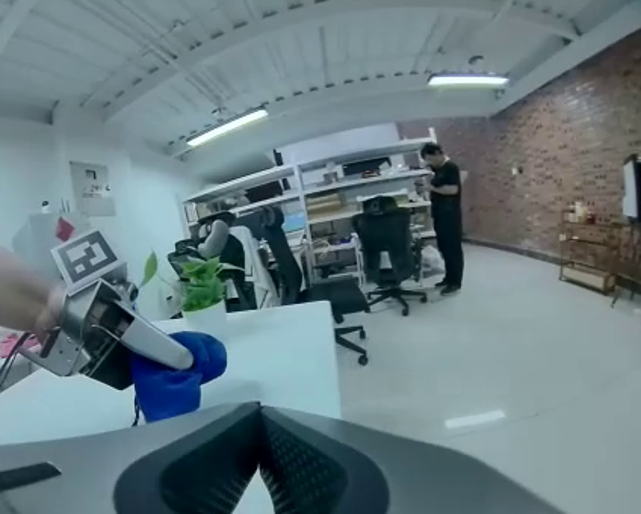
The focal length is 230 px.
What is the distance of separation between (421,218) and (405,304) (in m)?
1.732

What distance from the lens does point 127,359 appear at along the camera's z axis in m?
0.171

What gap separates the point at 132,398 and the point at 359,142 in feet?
20.070

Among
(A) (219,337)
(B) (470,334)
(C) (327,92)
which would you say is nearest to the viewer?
(A) (219,337)

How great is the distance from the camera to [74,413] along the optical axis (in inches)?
6.95

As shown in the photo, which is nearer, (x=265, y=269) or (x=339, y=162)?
(x=265, y=269)

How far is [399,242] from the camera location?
6.738 ft

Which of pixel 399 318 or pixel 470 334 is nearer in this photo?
pixel 470 334

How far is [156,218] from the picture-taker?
260.5cm

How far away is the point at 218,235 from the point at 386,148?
2.705 m

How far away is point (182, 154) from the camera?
3.503 m

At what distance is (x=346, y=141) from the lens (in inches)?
213.92

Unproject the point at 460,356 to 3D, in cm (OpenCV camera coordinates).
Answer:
(98.3, 63.1, 142.3)

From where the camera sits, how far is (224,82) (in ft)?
7.572

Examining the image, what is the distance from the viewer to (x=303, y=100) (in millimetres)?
3128

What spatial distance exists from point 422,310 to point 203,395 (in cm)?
227.5

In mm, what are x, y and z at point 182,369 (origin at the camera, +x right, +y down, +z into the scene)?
(-131, 109, 176)

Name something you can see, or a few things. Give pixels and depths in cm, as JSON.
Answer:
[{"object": "cloth", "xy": [173, 377], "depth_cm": 16.3}]
